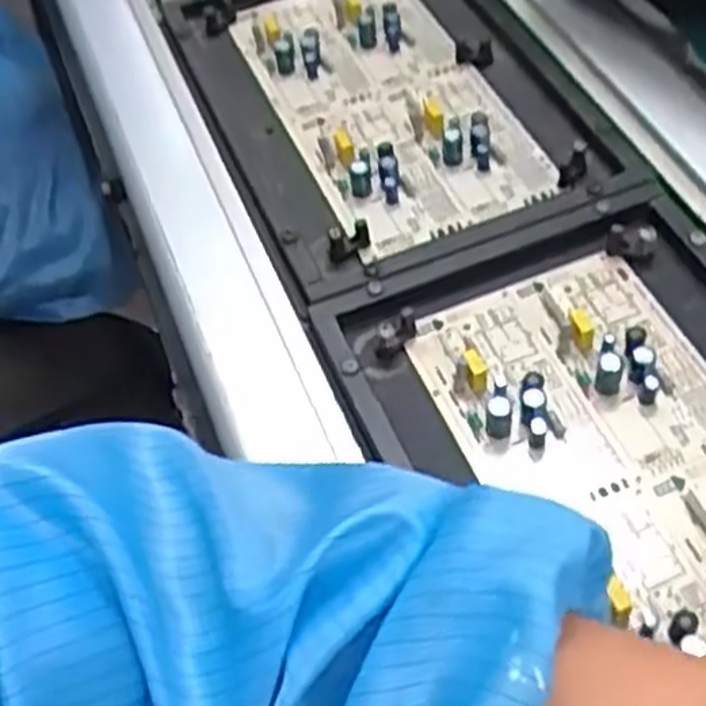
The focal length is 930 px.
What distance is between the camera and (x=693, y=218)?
0.422m

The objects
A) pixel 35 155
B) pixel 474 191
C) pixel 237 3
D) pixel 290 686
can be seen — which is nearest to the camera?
pixel 290 686

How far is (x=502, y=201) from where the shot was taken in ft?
1.509

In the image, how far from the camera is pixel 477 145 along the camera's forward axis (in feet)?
1.590

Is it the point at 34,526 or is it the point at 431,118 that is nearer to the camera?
the point at 34,526

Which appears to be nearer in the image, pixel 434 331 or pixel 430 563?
pixel 430 563

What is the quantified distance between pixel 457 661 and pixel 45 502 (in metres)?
0.110

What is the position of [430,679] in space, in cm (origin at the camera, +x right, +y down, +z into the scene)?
(1.8, 7.5, 20.7)

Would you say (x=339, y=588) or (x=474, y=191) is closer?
(x=339, y=588)

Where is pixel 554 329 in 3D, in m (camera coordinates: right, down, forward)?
(0.086, -0.009, 0.396)

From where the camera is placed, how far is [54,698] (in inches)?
8.61

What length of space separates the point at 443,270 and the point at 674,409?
0.118m

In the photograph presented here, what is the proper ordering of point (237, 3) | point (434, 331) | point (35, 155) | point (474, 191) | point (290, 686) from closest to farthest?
point (290, 686), point (434, 331), point (474, 191), point (237, 3), point (35, 155)

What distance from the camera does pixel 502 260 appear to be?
0.418m

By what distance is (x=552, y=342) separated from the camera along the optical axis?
39.2 cm

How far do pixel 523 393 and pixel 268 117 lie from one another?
0.225 metres

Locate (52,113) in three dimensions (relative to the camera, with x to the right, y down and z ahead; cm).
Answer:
(-25.9, -20.5, 84.5)

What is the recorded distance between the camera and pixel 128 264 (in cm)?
94.0

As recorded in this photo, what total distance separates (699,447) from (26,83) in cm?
67.1

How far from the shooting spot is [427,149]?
19.31 inches

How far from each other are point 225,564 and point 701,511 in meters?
0.186

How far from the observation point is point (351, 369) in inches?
15.00

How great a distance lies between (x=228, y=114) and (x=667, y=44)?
241 mm
